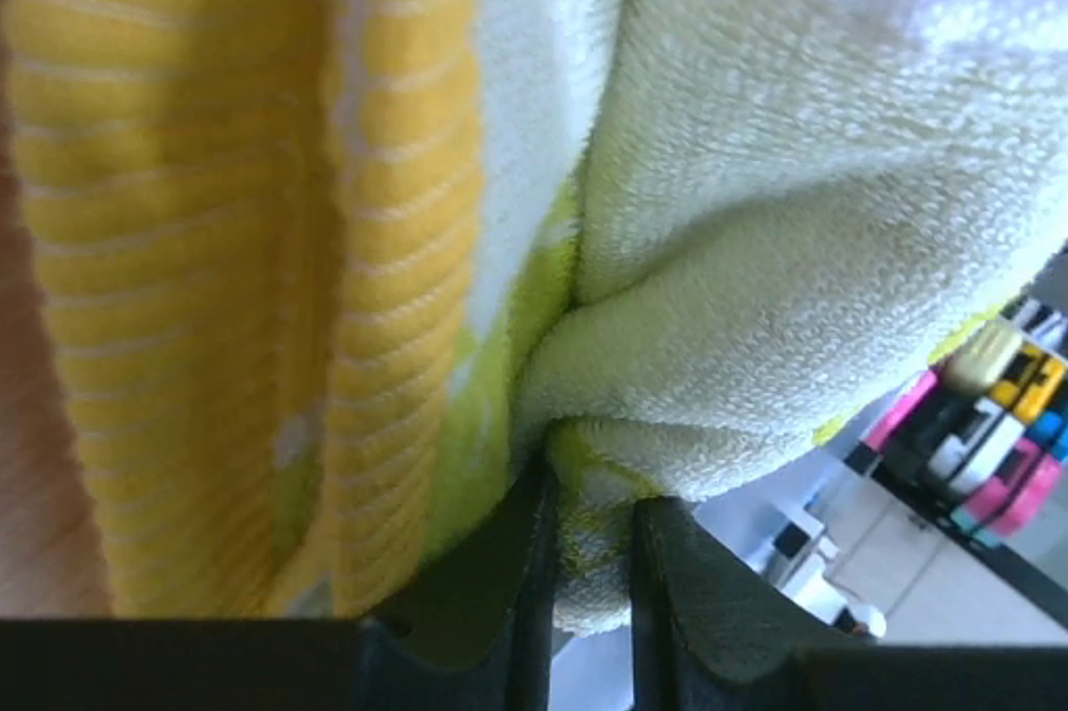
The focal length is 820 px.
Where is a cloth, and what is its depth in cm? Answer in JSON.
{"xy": [350, 122], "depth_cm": 6.2}
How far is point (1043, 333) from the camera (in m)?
4.301
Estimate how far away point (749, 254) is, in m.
0.090
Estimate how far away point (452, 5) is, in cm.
6.0
